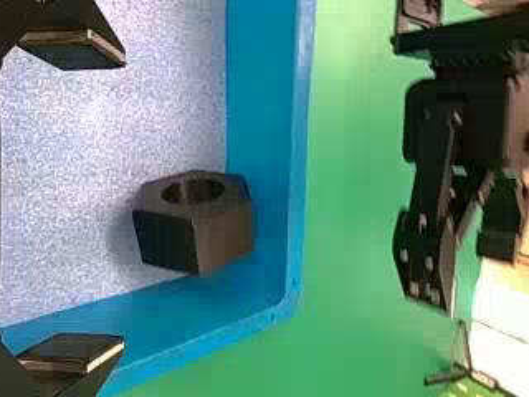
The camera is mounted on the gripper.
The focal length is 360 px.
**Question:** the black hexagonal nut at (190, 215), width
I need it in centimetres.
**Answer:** 9.4 centimetres

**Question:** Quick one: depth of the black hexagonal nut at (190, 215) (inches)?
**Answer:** 10.3 inches

